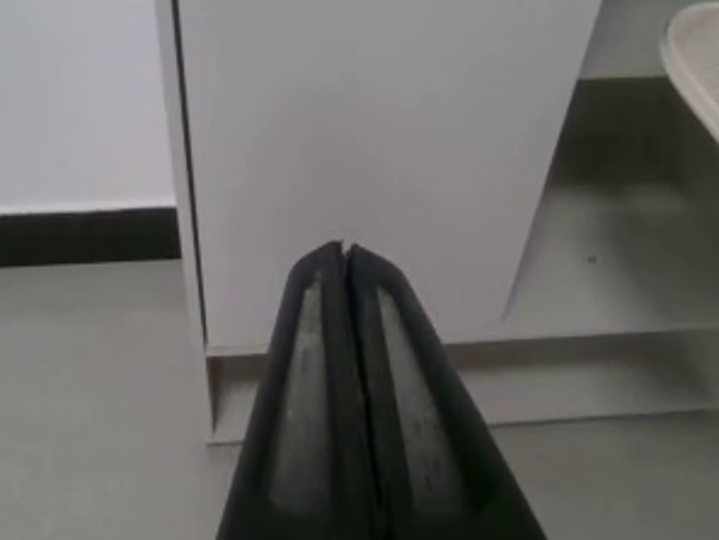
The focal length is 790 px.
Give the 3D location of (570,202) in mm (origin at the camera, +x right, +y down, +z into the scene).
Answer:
(217, -71, 856)

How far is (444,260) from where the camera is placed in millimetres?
663

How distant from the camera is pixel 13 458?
751mm

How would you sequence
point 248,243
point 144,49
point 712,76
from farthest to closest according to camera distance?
point 144,49, point 248,243, point 712,76

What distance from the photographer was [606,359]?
90.7 centimetres

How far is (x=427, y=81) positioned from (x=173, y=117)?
17.3cm

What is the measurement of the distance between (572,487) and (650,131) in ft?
1.347

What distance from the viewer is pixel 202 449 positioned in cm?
78.7

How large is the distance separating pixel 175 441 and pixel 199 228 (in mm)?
297

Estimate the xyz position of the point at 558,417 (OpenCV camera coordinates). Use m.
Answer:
(0.210, 0.160, 0.863)

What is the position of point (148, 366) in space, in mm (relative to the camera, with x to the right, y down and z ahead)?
(-235, 107, 839)

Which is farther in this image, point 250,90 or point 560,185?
point 560,185

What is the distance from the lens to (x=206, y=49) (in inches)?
19.39

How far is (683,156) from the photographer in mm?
887

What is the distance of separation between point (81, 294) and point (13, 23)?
308 millimetres

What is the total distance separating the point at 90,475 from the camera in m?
0.751

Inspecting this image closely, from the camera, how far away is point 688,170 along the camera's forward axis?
881mm

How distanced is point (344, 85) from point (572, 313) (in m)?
0.354

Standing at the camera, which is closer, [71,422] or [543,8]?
[543,8]

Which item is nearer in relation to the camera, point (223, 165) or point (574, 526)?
point (223, 165)

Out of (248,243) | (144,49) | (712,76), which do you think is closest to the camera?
(712,76)

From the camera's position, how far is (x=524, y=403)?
86.8cm

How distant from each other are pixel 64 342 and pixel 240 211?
0.377 metres
